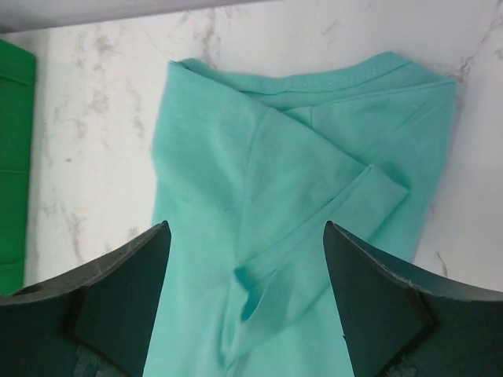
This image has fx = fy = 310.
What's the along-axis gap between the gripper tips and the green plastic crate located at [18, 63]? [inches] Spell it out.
Twelve inches.
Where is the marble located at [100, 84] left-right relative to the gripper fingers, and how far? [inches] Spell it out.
Left by seven inches.
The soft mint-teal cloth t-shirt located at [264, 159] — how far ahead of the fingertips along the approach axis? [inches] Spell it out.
Four inches.
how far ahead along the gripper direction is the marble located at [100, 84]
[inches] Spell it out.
Ten inches.
